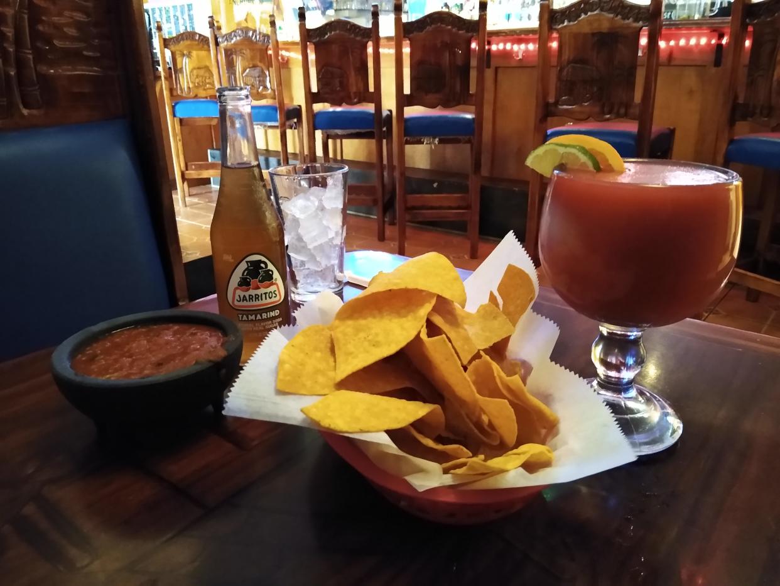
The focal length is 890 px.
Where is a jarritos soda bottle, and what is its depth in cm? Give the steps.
Pixel: (247, 231)
Endpoints: (232, 87), (251, 354)
Size in the image = sqrt((251 - 232)^2 + (354 - 87)^2) = 268 px
True size: about 21.2 cm
Distance from the camera = focal length * true size / size in the image = 890 * 21.2 / 268 = 70.4 cm
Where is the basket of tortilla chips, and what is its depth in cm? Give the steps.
Pixel: (419, 387)
Endpoints: (264, 344), (628, 450)
Size in the image = sqrt((628 - 264)^2 + (450 - 344)^2) = 379 px
True size: about 22.9 cm
Distance from the camera = focal length * true size / size in the image = 890 * 22.9 / 379 = 53.8 cm
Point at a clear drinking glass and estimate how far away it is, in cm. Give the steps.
Pixel: (640, 267)
Endpoints: (635, 450), (649, 161)
Size in the image = sqrt((649 - 635)^2 + (450 - 161)^2) = 289 px
True size: about 20.1 cm
Distance from the camera = focal length * true size / size in the image = 890 * 20.1 / 289 = 61.9 cm
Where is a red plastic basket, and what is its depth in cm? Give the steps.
Pixel: (434, 497)
Endpoints: (322, 436), (520, 508)
Size in the image = sqrt((520 - 322)^2 + (508 - 436)^2) = 211 px
True size: about 11.6 cm
Distance from the camera = focal length * true size / size in the image = 890 * 11.6 / 211 = 48.9 cm
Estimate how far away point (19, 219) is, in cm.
93.9
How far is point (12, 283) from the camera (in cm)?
93.9
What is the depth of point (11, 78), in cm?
91.5
